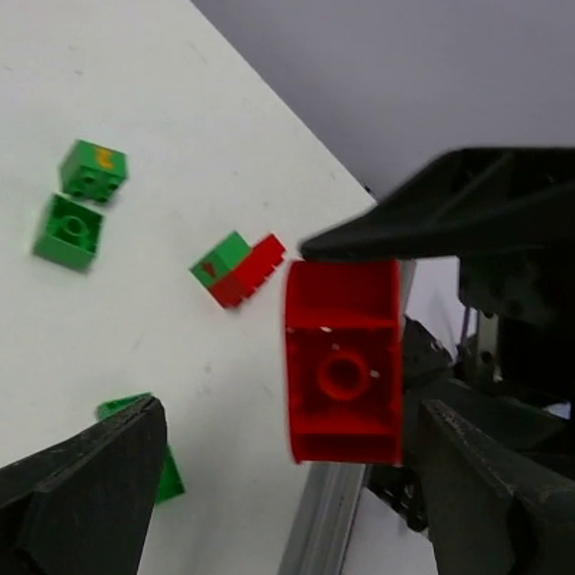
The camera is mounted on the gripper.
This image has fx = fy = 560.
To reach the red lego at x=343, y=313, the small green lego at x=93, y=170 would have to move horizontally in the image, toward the right.
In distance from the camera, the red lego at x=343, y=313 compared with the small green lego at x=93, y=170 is closer.
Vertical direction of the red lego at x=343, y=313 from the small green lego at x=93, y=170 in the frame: down
